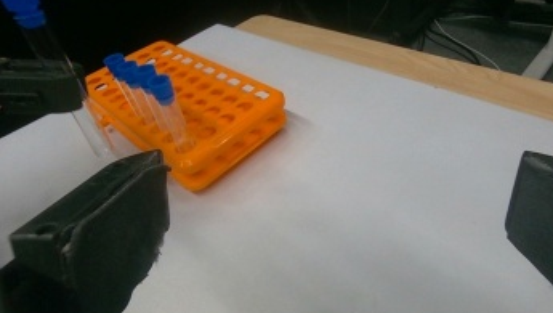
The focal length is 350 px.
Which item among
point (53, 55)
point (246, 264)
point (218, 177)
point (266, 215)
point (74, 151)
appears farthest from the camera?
point (74, 151)

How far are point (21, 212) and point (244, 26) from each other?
0.446m

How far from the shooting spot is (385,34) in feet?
5.011

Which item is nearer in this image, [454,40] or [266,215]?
[266,215]

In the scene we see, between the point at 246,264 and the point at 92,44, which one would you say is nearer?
the point at 246,264

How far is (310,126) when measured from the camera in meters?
0.368

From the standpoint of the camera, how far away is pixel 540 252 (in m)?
0.073

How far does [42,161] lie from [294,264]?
0.321 m

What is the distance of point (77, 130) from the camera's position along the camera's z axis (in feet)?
1.439

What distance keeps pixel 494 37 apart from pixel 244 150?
171.1 centimetres

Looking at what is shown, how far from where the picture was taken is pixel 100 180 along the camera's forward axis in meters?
0.073

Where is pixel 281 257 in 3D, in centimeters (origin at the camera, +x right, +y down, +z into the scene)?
(0.4, 7.6, 26.5)

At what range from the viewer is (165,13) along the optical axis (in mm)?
1148

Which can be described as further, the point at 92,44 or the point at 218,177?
the point at 92,44

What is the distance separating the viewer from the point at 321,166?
32.4cm

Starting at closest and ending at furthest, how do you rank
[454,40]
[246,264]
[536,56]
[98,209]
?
[98,209]
[246,264]
[536,56]
[454,40]

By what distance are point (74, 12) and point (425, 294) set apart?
3.424ft

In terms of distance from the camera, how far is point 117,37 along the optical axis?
1.038 m

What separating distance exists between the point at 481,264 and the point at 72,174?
389 mm

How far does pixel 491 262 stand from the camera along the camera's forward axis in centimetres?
23.0

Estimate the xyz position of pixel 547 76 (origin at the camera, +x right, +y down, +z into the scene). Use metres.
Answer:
(1.065, -0.314, 1.278)

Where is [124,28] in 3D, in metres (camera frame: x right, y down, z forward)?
(-0.448, -0.380, 1.045)

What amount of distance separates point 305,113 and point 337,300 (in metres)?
0.210
